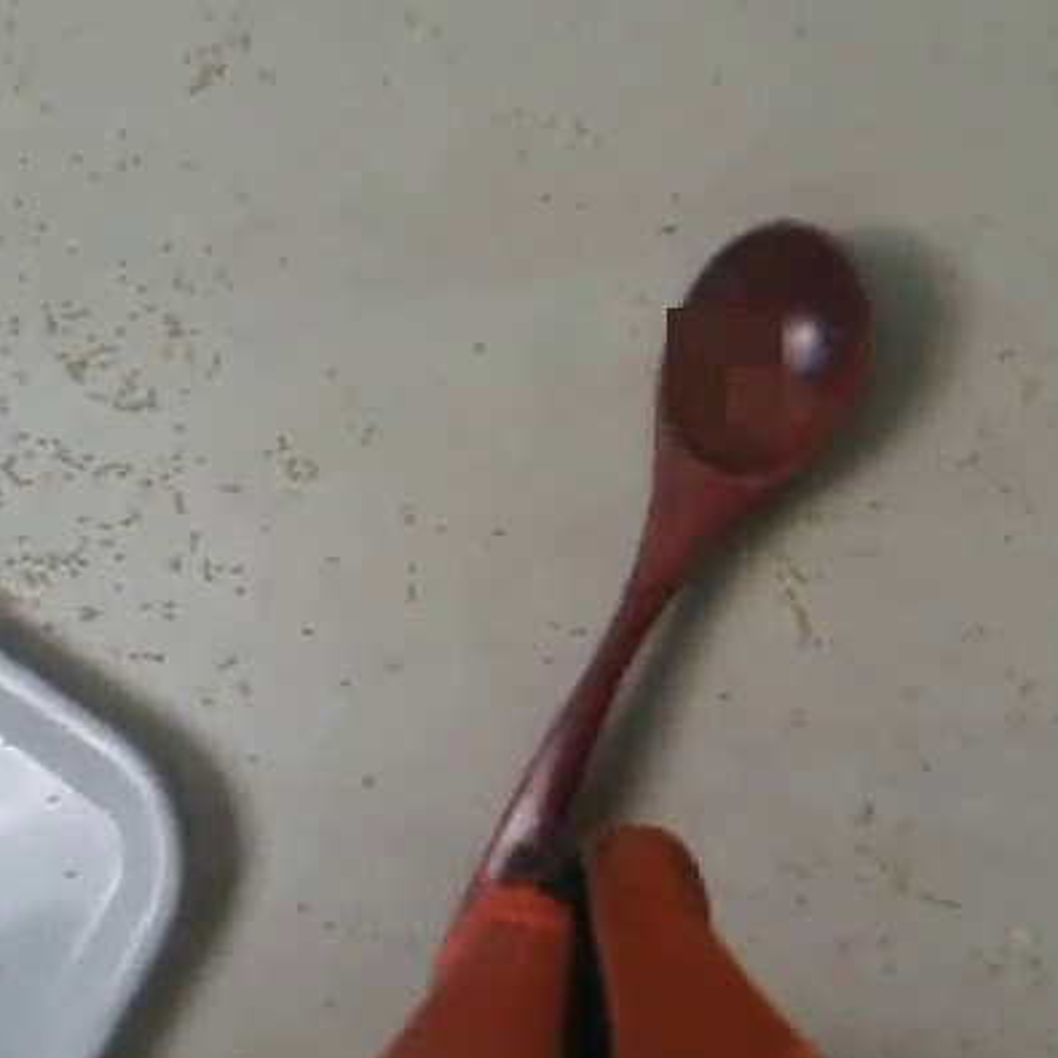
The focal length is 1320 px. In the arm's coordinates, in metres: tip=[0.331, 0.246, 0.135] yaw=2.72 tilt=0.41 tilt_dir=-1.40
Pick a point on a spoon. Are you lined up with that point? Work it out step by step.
Spoon: pixel (770, 341)
Spot straight below the gripper: (739, 748)
Error right in the picture ≈ 0.004 m
Error up in the picture ≈ 0.079 m
Picture right, in the arm's axes = (cos(yaw), sin(yaw)) = (cos(2.72), sin(2.72)) = (-0.912, 0.409)
Picture up, in the arm's axes = (-sin(yaw), cos(yaw)) = (-0.409, -0.912)
Move = error right · picture right + error up · picture up = 0.004 · (-0.912, 0.409) + 0.079 · (-0.409, -0.912) = (-0.036, -0.070) m
Goal = tip + move = (0.331, 0.246) + (-0.036, -0.070) = (0.295, 0.176) m
Length of the move = √((-0.036)² + (-0.070)²) = 0.079 m
Lined up (within 0.02 m)? 0.079 ≥ 0.02, so no
